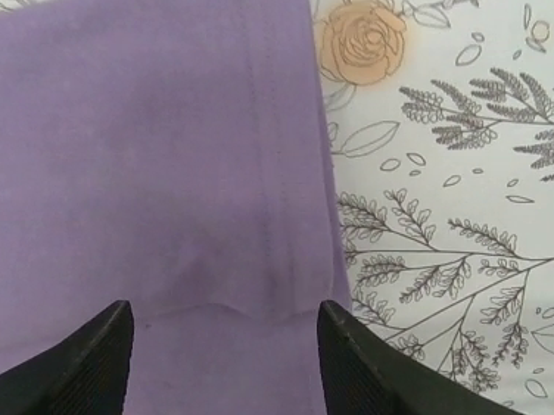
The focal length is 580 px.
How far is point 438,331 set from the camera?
0.674 feet

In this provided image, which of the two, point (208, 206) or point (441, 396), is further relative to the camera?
point (208, 206)

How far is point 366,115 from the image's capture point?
19.4cm

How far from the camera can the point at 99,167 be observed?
0.190 metres

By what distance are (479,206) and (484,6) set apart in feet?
0.210

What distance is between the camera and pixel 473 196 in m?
0.200

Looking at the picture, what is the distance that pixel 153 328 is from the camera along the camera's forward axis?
0.651 ft

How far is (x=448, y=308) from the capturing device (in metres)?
0.204

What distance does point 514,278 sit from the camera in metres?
0.205

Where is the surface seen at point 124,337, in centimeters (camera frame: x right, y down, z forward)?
(-3.6, 3.0, 13.1)

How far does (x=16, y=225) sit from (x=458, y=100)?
0.153 m

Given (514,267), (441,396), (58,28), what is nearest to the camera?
(441,396)

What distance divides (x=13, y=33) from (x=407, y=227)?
0.144 m

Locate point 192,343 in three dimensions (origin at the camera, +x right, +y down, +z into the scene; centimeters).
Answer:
(-3.0, 4.8, 20.0)

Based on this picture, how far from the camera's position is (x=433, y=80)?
194 mm

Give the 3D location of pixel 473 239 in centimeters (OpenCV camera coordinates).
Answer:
(6.6, 1.1, 20.2)

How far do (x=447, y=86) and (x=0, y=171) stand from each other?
0.492 ft

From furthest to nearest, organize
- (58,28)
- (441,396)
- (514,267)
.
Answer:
(514,267) > (58,28) > (441,396)

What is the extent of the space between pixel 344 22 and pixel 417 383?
13.0 cm

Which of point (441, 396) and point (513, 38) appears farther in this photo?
point (513, 38)

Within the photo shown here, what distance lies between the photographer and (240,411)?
0.672 ft
